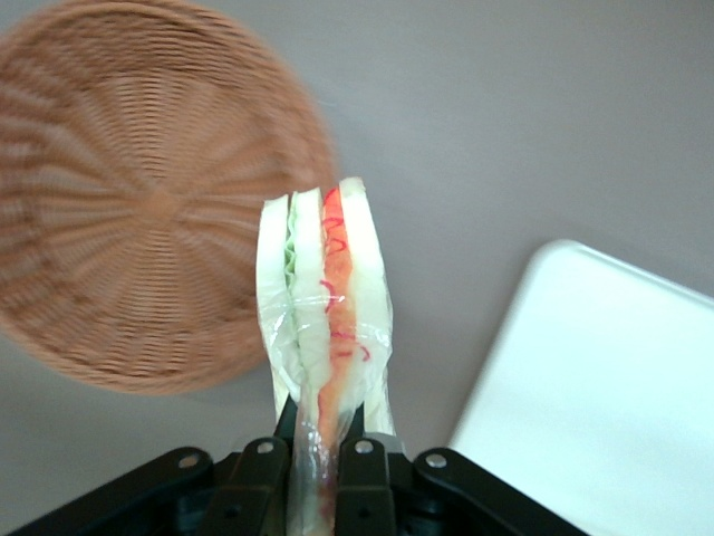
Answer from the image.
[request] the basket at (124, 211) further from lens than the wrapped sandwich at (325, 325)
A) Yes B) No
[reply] A) Yes
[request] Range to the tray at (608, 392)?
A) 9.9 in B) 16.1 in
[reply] B) 16.1 in
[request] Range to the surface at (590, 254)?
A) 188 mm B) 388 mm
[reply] B) 388 mm
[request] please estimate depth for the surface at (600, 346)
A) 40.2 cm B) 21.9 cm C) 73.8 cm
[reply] A) 40.2 cm
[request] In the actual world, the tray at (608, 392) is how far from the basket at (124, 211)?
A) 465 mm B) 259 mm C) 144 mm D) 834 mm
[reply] A) 465 mm
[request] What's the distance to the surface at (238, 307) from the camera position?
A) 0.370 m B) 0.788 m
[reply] A) 0.370 m
